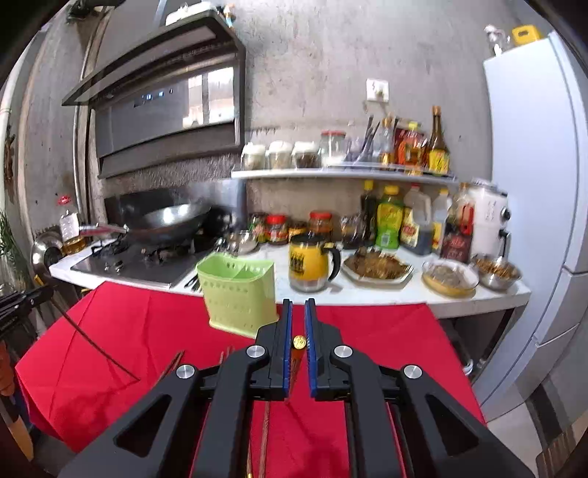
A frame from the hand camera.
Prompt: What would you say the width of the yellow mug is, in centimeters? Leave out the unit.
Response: 12.3

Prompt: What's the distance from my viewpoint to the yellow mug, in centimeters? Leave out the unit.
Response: 52.1

